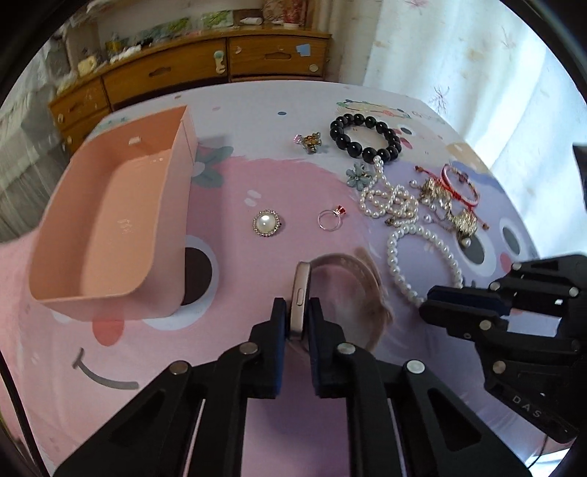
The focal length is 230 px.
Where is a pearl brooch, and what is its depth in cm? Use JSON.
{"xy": [267, 223], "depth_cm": 15.9}
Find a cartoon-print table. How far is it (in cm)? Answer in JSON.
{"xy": [275, 437], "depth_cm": 9.2}
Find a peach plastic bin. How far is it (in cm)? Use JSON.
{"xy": [110, 228], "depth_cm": 14.6}
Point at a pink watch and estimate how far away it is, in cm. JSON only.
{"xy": [341, 290], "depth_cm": 13.9}
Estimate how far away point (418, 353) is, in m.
0.120
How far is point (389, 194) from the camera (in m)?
0.182
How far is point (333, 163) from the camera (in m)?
0.200
